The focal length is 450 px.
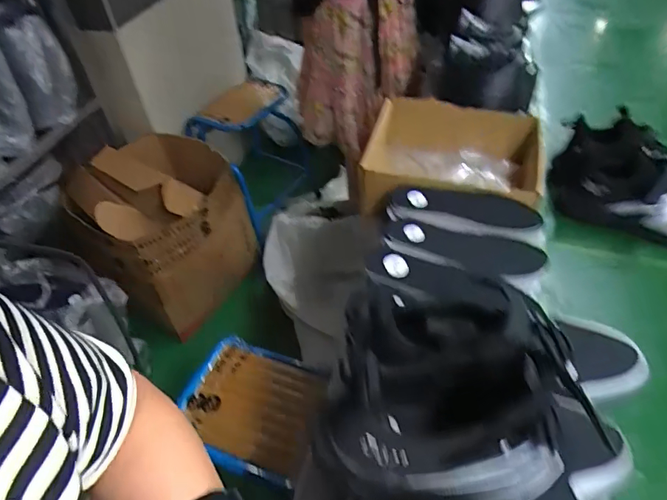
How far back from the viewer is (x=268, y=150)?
1.757 metres

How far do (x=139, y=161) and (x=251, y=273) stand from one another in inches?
18.60

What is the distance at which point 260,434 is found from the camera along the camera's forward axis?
30.15 inches

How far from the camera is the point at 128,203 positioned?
1.140 meters

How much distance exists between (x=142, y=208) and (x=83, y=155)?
0.321 meters

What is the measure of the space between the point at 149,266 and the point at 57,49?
0.564 m

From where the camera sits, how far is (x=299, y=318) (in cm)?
130.2

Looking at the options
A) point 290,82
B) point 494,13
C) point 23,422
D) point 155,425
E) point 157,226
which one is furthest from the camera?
point 290,82

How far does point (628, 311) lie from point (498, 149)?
32.3cm

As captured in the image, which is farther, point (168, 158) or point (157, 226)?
point (168, 158)

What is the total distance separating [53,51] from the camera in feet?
3.571

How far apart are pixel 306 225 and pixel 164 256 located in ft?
1.450

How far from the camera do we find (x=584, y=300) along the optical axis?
652 millimetres

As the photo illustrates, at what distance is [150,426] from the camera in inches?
13.00

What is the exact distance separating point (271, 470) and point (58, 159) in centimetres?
110.7

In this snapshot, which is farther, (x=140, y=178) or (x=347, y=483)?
(x=140, y=178)

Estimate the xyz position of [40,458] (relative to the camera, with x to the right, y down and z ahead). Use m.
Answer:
(-0.123, 0.088, 0.192)

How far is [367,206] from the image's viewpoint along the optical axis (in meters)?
0.757

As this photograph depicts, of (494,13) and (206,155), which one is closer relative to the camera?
(494,13)

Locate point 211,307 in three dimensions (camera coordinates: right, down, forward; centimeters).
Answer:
(-35.8, 17.0, 133.3)

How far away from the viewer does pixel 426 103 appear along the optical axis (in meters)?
0.752

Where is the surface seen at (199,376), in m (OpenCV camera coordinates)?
(-0.237, 0.224, 0.804)

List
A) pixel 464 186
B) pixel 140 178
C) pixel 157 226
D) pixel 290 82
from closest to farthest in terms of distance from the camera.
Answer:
1. pixel 464 186
2. pixel 157 226
3. pixel 140 178
4. pixel 290 82
